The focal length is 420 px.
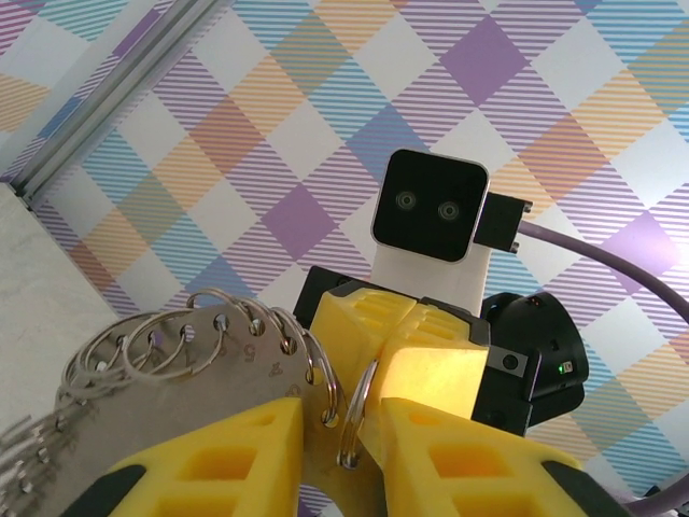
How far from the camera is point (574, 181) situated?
0.59 meters

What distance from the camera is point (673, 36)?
548 mm

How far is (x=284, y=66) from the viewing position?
0.63 metres

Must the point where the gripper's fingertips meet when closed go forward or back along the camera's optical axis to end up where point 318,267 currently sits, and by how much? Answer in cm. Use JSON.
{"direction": "forward", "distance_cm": 8.8}

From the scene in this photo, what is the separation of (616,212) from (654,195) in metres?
0.05

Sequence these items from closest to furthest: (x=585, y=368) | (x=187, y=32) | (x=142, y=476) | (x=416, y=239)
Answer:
(x=142, y=476)
(x=416, y=239)
(x=585, y=368)
(x=187, y=32)

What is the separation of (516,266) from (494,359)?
497 mm

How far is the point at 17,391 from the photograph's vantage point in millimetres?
445

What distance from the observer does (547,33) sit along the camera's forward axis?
57.0cm

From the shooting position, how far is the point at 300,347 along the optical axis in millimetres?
104

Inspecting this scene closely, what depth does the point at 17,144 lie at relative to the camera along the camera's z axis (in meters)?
0.62

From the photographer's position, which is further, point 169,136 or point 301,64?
point 169,136

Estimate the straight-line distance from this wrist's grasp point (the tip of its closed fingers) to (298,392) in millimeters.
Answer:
14

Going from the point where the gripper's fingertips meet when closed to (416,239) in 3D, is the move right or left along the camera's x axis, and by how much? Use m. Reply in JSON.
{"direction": "right", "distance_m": 0.032}

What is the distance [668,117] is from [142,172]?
773 mm

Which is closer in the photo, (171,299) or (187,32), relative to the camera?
(187,32)

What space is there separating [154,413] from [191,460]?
59 mm

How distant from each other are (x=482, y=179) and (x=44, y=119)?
68.8 centimetres

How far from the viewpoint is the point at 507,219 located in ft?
0.57

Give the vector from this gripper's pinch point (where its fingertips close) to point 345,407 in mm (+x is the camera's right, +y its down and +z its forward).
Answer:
(1, -2, 2)

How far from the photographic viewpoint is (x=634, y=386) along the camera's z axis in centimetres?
62.8

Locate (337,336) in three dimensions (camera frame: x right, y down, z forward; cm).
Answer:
(0.0, 2.0, 10.8)

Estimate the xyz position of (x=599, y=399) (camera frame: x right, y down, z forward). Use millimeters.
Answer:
(397, 212, 638)

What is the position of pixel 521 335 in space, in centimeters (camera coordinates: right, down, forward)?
(9.8, 4.1, 22.6)

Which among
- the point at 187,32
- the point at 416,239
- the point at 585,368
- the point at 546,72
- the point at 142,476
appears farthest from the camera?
the point at 187,32

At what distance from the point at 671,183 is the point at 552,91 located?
0.677 feet
